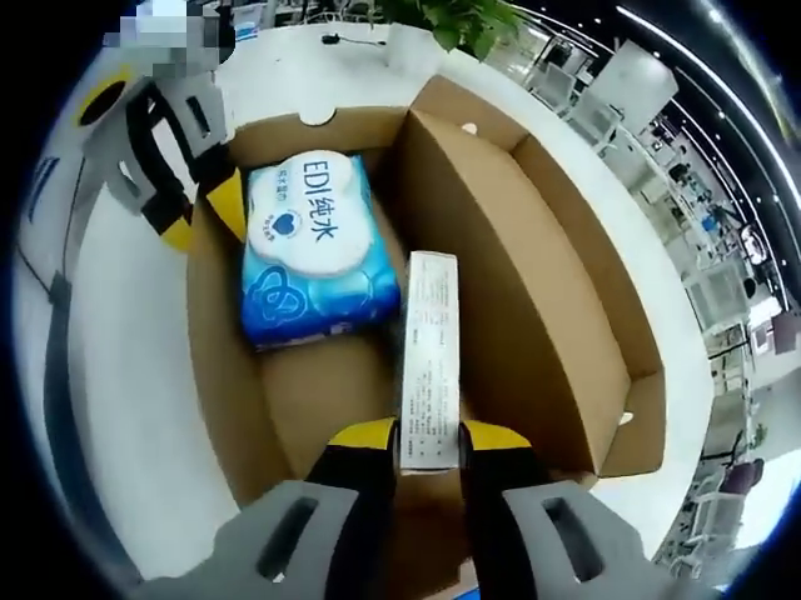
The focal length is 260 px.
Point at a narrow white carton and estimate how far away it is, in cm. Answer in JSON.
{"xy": [429, 390], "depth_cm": 12.3}
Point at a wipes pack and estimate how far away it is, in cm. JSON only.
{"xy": [318, 275], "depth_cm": 13.5}
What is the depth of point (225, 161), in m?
0.097
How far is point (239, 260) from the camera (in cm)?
14.3
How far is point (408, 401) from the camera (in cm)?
11.9
